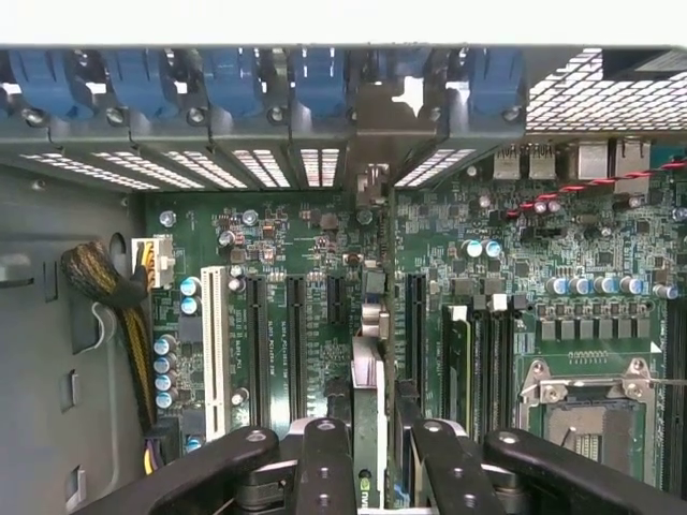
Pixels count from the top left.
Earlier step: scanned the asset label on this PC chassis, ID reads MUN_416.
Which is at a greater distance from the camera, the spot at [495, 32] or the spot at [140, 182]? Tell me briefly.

I'd go with the spot at [140, 182].

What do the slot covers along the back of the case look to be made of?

Bare metal, probably steel

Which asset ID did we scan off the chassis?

MUN_416

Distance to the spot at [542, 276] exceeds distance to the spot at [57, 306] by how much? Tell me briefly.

It's 2.8 in farther away.

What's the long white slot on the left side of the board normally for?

It's an expansion slot for plugging in an add-in card.

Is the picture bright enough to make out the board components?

Yes, the lighting is bright and even enough to see the slots and capacitors clearly.

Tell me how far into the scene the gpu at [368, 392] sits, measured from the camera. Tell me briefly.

That's 5.3 in.

